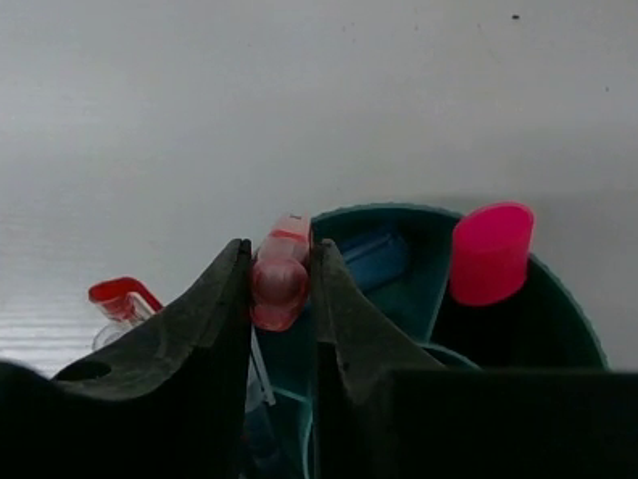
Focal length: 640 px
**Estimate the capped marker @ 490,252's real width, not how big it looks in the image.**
2.5 cm

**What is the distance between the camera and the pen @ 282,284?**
13.4 cm

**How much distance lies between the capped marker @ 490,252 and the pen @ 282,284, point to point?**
8.3 cm

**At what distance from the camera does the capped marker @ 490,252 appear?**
19.1 cm

